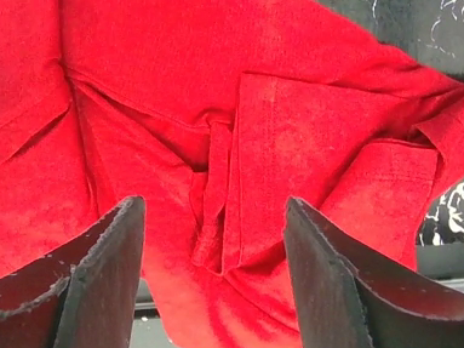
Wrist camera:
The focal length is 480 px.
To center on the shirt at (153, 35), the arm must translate left.
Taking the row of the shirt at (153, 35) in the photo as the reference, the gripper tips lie below it.
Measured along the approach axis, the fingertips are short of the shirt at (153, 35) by 17 cm.
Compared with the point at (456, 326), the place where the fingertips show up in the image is higher.
